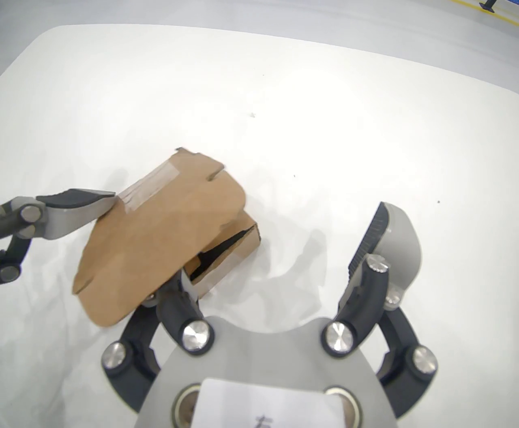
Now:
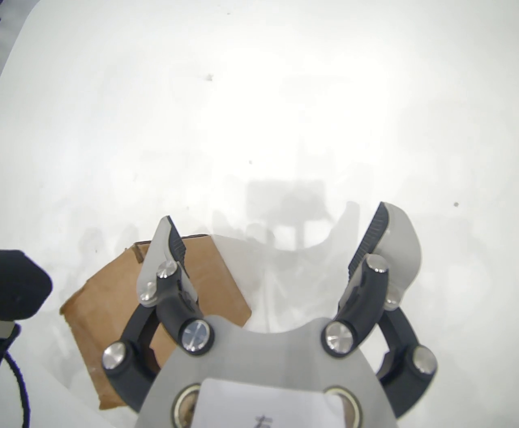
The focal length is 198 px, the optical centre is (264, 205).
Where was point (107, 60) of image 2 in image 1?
[144, 90]
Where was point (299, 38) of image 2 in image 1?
[319, 100]
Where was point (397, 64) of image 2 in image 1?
[385, 121]
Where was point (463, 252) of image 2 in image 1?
[453, 235]
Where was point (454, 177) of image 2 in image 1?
[434, 188]
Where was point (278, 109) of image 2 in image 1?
[312, 142]
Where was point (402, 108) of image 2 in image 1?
[393, 147]
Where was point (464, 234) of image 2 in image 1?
[450, 223]
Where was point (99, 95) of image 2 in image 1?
[136, 116]
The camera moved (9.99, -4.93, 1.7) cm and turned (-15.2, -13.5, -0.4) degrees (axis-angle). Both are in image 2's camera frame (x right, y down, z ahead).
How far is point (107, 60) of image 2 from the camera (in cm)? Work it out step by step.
In image 1: (144, 90)
Lens distortion: too large to triangulate
Depth by eye ≈ 24.2 cm
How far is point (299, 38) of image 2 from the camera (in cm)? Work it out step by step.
In image 1: (319, 100)
Lens distortion: too large to triangulate
Depth by eye ≈ 18.2 cm
